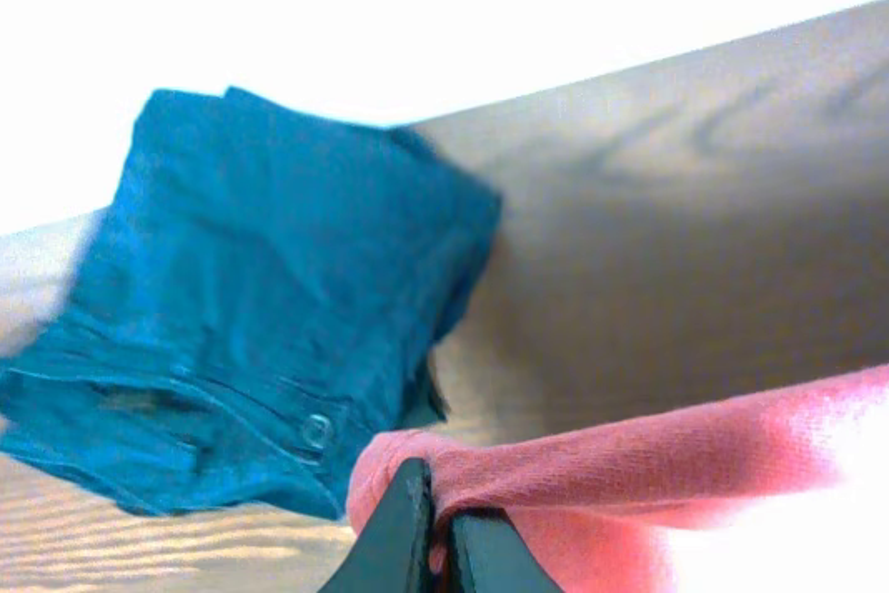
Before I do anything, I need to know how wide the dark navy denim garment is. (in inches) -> 10.2
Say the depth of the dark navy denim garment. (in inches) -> 12.2
